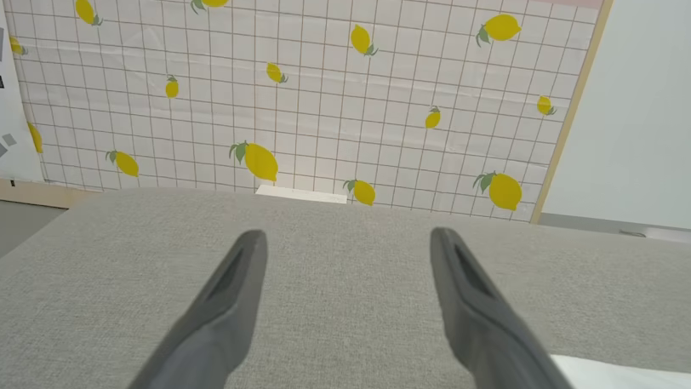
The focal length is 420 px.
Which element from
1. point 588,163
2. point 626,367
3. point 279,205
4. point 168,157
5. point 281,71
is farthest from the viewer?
point 588,163

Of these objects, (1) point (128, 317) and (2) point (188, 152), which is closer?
(1) point (128, 317)

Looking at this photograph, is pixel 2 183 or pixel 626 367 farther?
pixel 2 183

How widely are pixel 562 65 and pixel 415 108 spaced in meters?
0.314

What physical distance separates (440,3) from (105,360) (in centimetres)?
85.4

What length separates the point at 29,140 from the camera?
3.369 ft

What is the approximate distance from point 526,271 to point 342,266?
17.6cm

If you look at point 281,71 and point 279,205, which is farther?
point 281,71

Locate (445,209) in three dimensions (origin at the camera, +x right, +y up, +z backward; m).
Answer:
(0.249, -0.038, -1.047)

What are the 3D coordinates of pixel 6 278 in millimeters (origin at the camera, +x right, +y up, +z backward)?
(-289, -72, -337)

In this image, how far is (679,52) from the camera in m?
1.026

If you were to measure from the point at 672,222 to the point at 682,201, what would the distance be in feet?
0.228

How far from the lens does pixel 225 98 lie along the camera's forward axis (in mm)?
962

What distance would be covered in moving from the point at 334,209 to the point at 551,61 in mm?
676

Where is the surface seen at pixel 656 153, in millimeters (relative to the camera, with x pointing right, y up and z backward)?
(839, 110, -1139)

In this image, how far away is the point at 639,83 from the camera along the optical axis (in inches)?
41.81

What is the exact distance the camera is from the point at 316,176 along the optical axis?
3.394 feet

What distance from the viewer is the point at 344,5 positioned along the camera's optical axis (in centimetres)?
87.2

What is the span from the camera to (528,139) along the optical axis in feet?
3.181

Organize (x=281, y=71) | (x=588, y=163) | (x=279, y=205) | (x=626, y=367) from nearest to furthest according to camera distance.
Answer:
1. (x=626, y=367)
2. (x=279, y=205)
3. (x=281, y=71)
4. (x=588, y=163)

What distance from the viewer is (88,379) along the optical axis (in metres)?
0.252

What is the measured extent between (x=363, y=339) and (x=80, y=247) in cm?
28.6

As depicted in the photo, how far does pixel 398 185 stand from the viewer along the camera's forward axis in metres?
1.034
